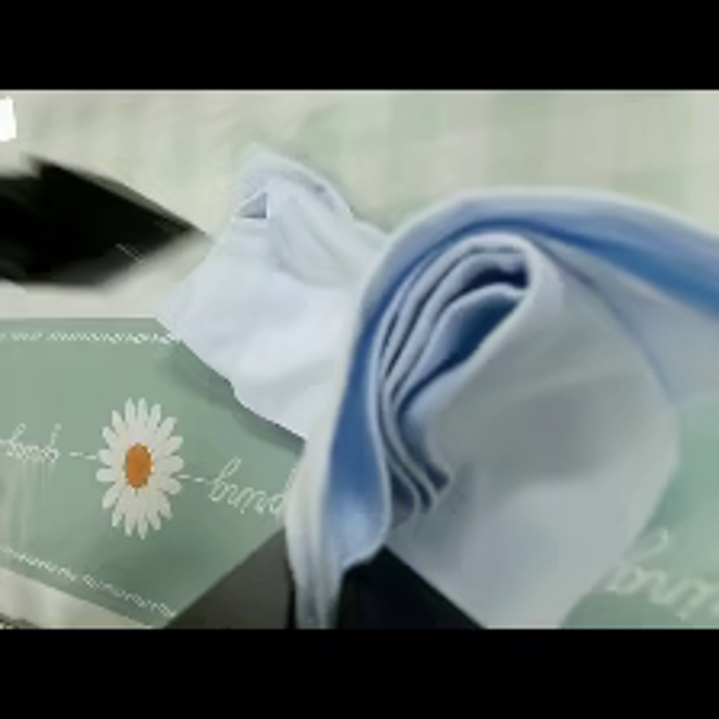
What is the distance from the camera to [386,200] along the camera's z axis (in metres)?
0.497

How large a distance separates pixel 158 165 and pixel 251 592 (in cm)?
56.4

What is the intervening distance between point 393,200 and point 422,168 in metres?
0.028

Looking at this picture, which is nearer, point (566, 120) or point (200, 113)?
point (566, 120)

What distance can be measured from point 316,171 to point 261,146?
0.062m

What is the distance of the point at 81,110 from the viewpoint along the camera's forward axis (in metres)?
0.720

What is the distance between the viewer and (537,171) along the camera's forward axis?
1.427 feet

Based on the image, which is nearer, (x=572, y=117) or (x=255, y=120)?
(x=572, y=117)

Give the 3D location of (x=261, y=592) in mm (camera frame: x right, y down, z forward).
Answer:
(-10, 38, 147)

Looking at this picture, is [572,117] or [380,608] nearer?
[380,608]

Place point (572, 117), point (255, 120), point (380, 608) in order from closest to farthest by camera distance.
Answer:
point (380, 608)
point (572, 117)
point (255, 120)

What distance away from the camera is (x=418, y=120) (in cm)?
48.9

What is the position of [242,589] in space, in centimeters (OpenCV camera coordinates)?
(-1.4, 3.8, 14.7)

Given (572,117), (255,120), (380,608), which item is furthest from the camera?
(255,120)

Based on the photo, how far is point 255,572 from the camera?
6.15 inches

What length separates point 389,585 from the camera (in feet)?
0.490

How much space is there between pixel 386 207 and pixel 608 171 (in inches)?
5.66

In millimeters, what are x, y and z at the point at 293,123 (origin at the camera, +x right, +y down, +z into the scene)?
(-14, -208, 555)

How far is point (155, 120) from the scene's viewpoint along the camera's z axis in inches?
25.64

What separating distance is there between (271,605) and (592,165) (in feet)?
1.191

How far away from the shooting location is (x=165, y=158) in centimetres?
63.6

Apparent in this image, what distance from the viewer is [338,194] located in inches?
20.56

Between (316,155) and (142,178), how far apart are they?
0.190 metres
